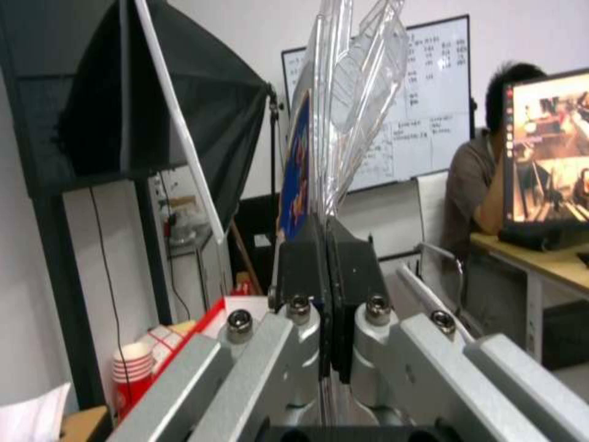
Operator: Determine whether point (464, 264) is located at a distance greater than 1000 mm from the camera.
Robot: Yes
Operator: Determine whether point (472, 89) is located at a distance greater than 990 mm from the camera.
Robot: Yes
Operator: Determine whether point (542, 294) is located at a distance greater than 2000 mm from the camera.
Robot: No
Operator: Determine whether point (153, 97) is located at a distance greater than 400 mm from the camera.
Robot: Yes
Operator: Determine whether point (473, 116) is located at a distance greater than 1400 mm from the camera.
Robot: Yes
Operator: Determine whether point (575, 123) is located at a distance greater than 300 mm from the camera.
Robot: Yes
